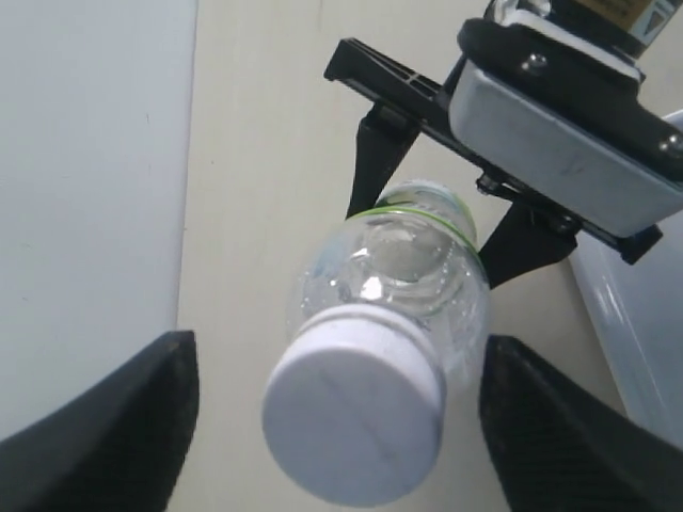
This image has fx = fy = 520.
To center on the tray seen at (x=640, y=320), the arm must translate right.
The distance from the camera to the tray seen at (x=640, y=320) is twenty-seven centimetres.
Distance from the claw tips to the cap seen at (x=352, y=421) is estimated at two centimetres.
